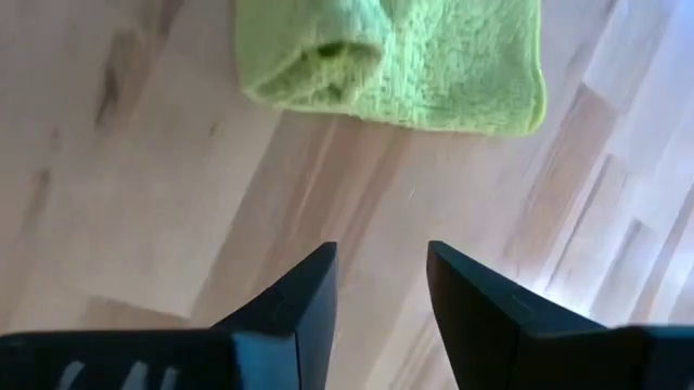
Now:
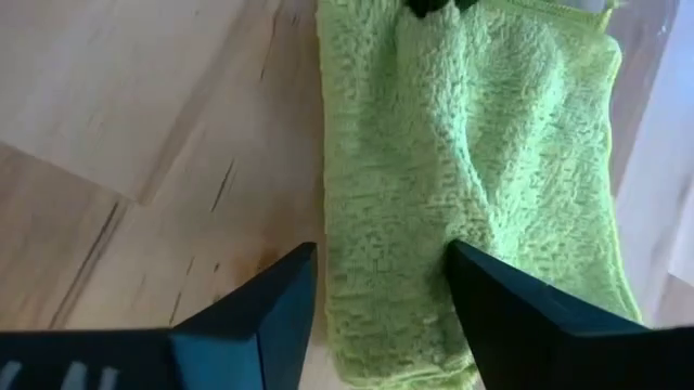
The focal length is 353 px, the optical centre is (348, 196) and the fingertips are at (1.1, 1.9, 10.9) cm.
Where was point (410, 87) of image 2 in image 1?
out of view
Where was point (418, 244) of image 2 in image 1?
out of view
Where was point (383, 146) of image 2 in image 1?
out of view
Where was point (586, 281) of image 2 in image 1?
[503, 59]
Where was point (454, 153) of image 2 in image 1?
out of view
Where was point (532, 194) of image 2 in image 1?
out of view
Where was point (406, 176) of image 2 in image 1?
out of view
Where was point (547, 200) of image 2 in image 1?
out of view
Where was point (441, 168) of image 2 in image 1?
out of view
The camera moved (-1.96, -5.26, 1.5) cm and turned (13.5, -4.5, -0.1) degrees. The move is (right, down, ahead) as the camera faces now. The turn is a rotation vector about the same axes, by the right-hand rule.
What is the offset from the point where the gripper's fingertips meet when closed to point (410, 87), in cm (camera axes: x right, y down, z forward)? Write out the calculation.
In image 1: out of view, so can't triangulate
Depth by eye ≈ 11.6 cm
Right of the camera = (x - centre x) × depth / focal length = (410 - 348) × 11.6 / 353 = 2.0 cm
Down from the camera = (y - centre y) × depth / focal length = (87 - 196) × 11.6 / 353 = -3.6 cm
Offset = (right, down, depth) - fingertips = (2.0, -3.6, 11.6) - (1.1, 1.9, 10.9) = (0.9, -5.5, 0.7) cm
Between the fingers? no
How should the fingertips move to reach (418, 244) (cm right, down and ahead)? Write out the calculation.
In image 1: out of view, so can't triangulate
Depth by eye ≈ 10.7 cm
Right of the camera = (x - centre x) × depth / focal length = (418 - 348) × 10.7 / 353 = 2.1 cm
Down from the camera = (y - centre y) × depth / focal length = (244 - 196) × 10.7 / 353 = 1.5 cm
Offset = (right, down, depth) - fingertips = (2.1, 1.5, 10.7) - (1.1, 1.9, 10.9) = (1.0, -0.4, -0.2) cm
Between the fingers? yes
